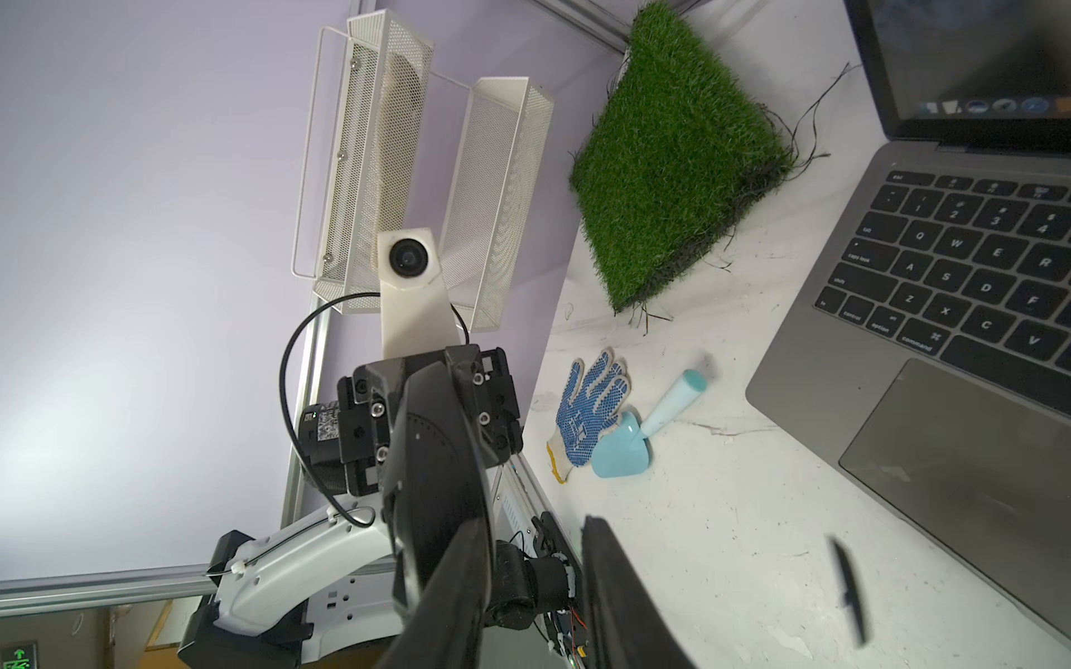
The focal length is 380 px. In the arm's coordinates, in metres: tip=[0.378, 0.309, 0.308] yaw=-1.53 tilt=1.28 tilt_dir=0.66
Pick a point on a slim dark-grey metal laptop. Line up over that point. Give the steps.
Slim dark-grey metal laptop: pixel (912, 372)
Spot straight below the gripper: (973, 529)
Offset right in the picture ≈ 0.004 m
Offset up in the picture ≈ 0.086 m
Picture right, in the arm's axes = (cos(yaw), sin(yaw)) = (cos(-1.53), sin(-1.53)) = (0.041, -0.999)
Picture up, in the arm's axes = (-sin(yaw), cos(yaw)) = (0.999, 0.041)
Move = offset right × picture right + offset up × picture up = 0.004 × (0.041, -0.999) + 0.086 × (0.999, 0.041) = (0.086, 0.000) m
Goal = tip + move = (0.378, 0.309) + (0.086, 0.000) = (0.464, 0.309) m
Distance to move = √(0.086² + 0.000²) = 0.086 m
Already lined up (within 0.02 m)? 0.086 ≥ 0.02, so no
